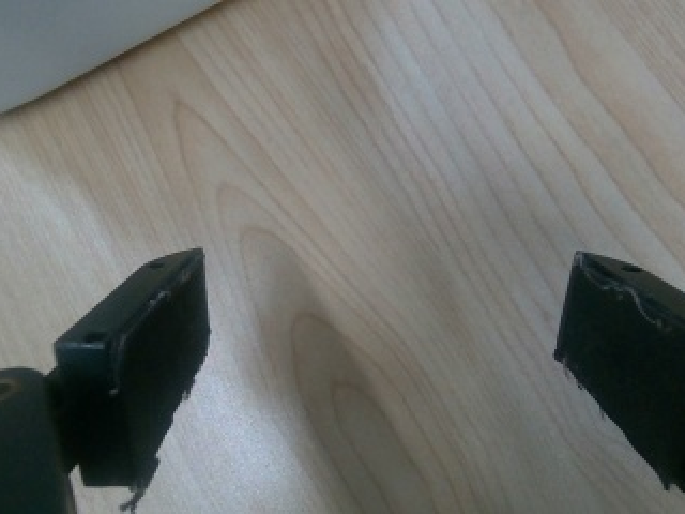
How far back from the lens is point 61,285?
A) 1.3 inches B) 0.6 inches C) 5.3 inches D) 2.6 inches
C
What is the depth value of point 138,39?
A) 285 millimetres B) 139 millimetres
B
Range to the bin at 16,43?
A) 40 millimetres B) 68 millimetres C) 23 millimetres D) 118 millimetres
D
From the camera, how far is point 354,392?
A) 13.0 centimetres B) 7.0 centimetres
A
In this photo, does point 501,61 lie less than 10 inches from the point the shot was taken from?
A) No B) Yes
B
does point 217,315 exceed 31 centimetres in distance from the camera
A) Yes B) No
B
